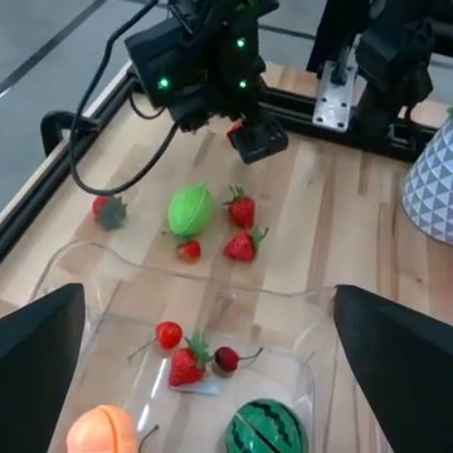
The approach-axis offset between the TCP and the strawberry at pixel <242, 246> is 32 centimetres.
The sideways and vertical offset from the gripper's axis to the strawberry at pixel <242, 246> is 6 centimetres right and 11 centimetres down.
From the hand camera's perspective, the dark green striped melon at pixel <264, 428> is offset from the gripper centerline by 18 centimetres down.
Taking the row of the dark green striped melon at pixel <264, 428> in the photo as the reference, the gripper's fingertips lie above it.
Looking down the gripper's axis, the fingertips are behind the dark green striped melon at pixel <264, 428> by 13 centimetres.
